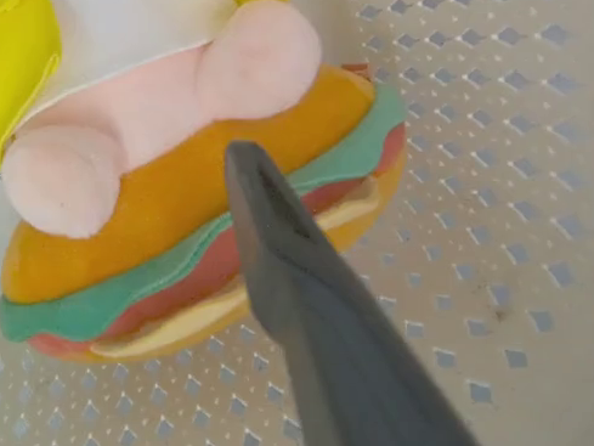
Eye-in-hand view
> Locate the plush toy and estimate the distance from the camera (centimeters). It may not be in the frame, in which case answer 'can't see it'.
column 148, row 105, 16.5 centimetres
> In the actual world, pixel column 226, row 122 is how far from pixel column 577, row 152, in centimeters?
around 8.8 centimetres
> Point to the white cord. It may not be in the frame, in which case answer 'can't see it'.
can't see it
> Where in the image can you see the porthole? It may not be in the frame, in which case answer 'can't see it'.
can't see it
